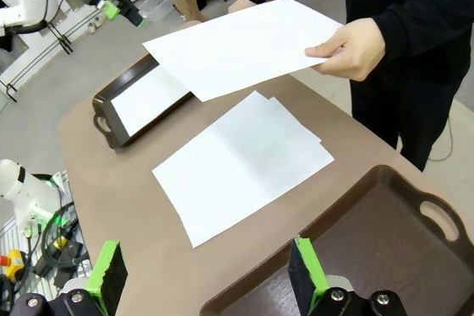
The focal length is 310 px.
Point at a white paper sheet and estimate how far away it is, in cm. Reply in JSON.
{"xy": [253, 155], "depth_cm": 58.7}
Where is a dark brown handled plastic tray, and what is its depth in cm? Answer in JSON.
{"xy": [373, 239], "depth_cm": 40.4}
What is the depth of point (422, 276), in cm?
33.9
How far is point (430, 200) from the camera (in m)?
0.375
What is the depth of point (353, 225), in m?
0.431
